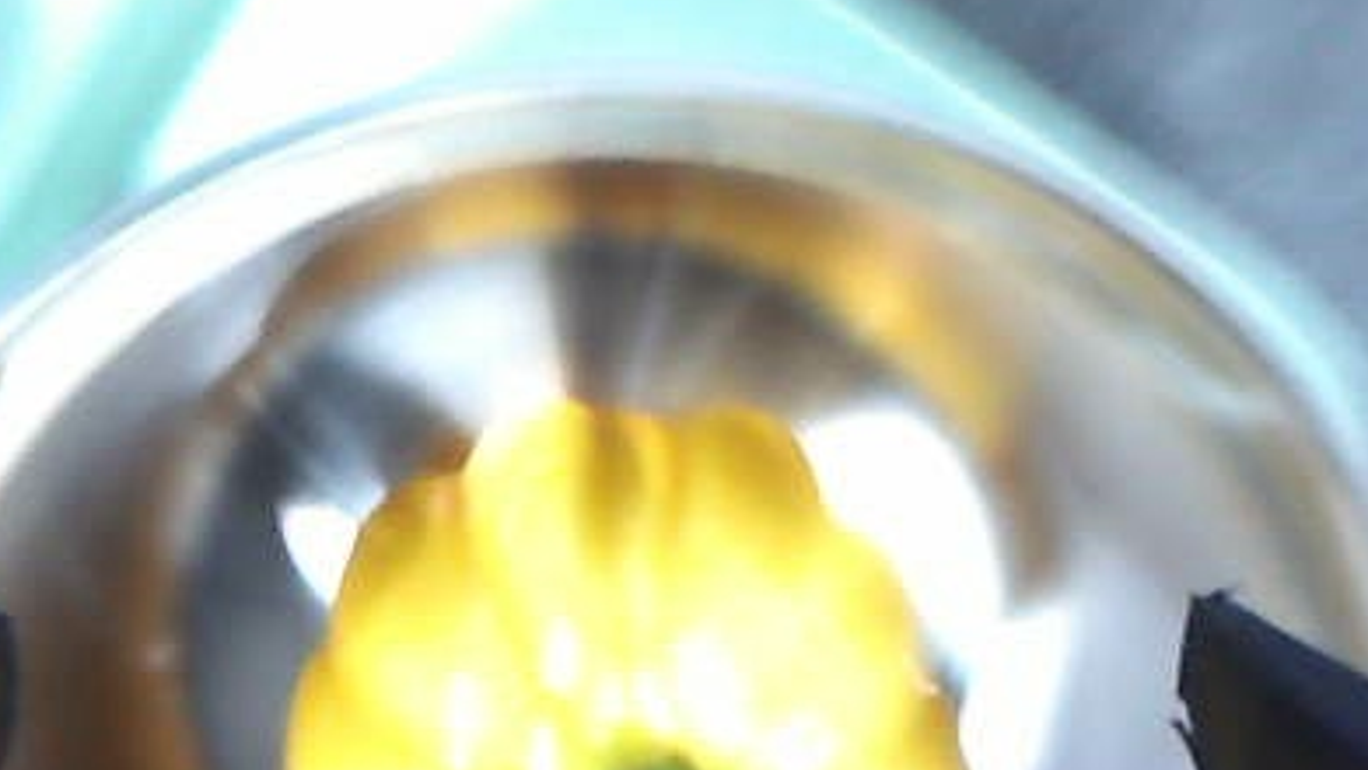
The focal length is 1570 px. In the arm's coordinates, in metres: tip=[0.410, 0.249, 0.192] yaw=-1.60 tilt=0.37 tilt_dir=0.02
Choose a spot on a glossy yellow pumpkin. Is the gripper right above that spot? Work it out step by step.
Glossy yellow pumpkin: at (635, 754)
Where the gripper would land: (608, 542)
Offset right in the image: about 0.003 m
Offset up in the image: about -0.022 m
Image right, in the arm's axes = (cos(yaw), sin(yaw)) = (cos(-1.60), sin(-1.60)) = (-0.029, -1.000)
Image up, in the arm's axes = (-sin(yaw), cos(yaw)) = (1.000, -0.029)
Move = offset right * image right + offset up * image up = 0.003 * (-0.029, -1.000) + (-0.022) * (1.000, -0.029) = (-0.022, -0.002) m
Goal = tip + move = (0.410, 0.249) + (-0.022, -0.002) = (0.388, 0.247) m
Length of the move = sqrt((-0.022)^2 + (-0.002)^2) = 0.022 m
Lined up (within 0.02 m)? 0.022 >= 0.02, so no
